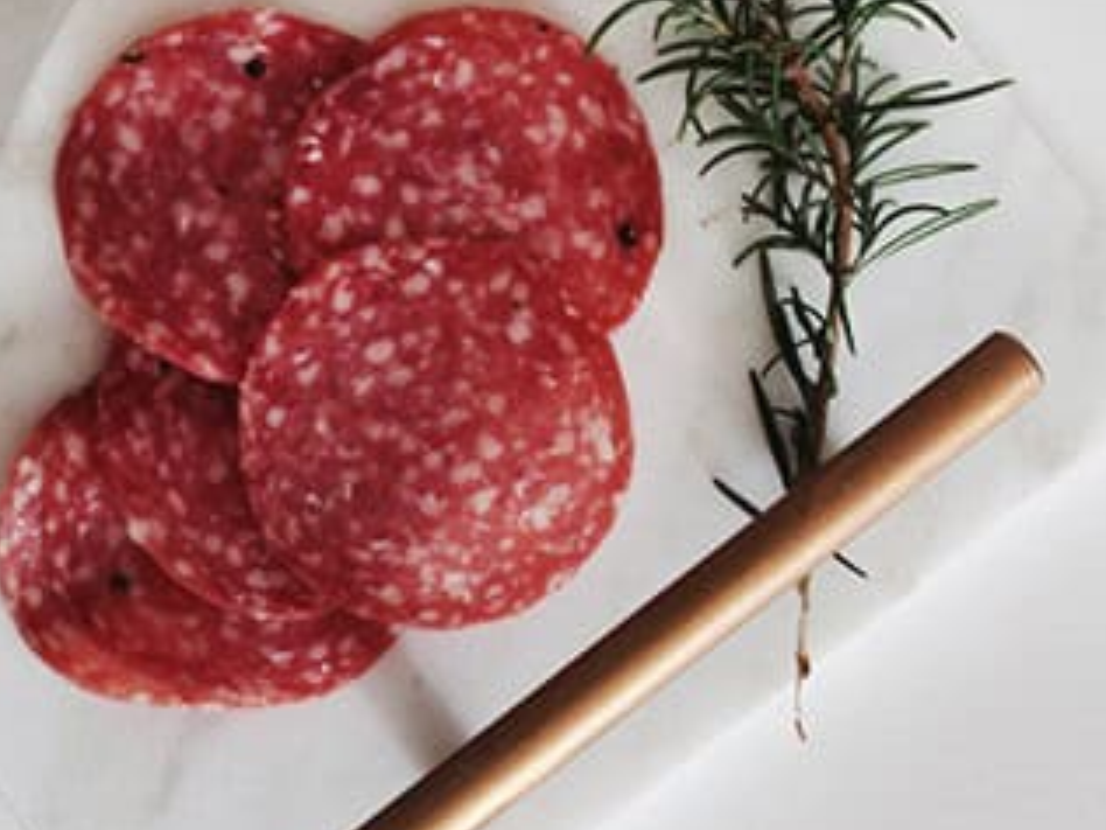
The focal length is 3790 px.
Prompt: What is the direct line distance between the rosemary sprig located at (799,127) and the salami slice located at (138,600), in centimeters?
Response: 12.2

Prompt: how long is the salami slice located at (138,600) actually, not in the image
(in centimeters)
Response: 5.6

